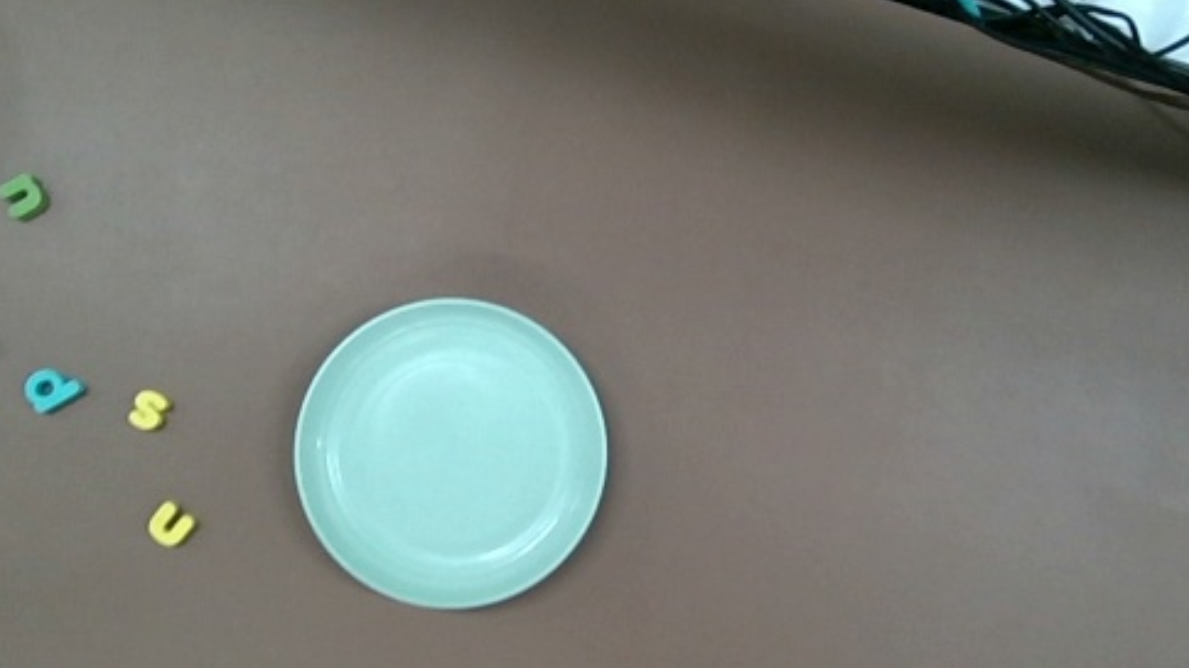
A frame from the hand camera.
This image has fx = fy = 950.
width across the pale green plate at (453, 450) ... 20 centimeters
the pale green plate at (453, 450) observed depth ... 63 centimeters
